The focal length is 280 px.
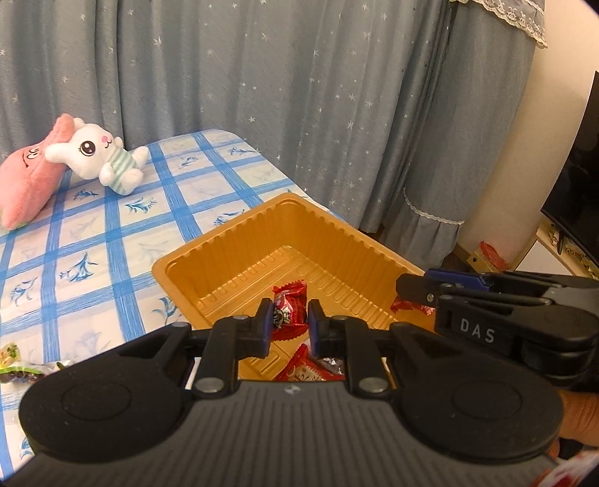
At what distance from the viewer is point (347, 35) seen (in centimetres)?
78.6

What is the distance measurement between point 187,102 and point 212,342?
2.502 feet

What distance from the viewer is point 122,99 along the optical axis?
1.782 ft

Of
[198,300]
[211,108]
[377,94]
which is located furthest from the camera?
[377,94]

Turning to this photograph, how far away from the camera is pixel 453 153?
979 mm

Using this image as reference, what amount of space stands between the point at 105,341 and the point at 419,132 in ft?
4.649

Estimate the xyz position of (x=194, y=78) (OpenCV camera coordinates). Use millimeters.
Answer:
(-264, -433, 641)

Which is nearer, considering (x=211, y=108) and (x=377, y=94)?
(x=211, y=108)

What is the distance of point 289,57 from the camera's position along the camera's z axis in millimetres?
701

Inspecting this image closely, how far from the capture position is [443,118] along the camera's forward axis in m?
0.954

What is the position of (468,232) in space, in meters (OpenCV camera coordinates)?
(1.011, -0.029, 1.370)

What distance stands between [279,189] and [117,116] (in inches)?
18.53

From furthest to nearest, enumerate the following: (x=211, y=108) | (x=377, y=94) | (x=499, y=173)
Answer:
1. (x=499, y=173)
2. (x=377, y=94)
3. (x=211, y=108)

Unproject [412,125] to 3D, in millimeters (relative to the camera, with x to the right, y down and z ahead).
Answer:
(591, -547, 1202)

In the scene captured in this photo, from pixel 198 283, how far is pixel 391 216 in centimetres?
140.2

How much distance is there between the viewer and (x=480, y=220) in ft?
4.223

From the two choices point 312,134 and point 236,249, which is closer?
point 236,249

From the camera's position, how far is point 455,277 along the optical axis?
177mm

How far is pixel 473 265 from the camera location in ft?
3.903

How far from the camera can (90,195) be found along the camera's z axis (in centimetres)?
43.9

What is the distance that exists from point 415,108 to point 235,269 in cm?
119.6

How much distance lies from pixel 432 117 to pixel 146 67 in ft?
3.539
